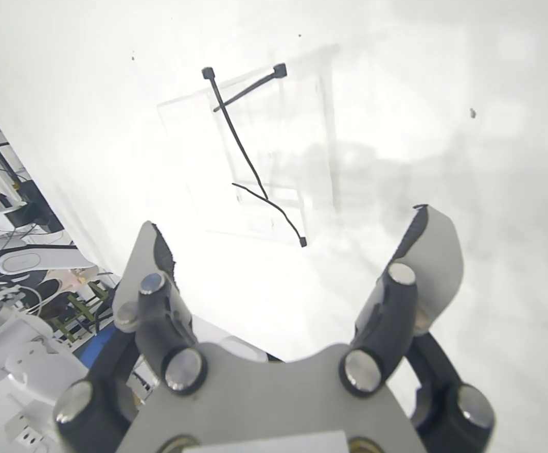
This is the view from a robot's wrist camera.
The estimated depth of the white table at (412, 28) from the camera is 9.2 centimetres.
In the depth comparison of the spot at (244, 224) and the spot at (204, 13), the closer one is the spot at (204, 13).
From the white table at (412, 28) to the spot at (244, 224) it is 17.8 centimetres.
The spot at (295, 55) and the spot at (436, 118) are 8.1 centimetres apart.
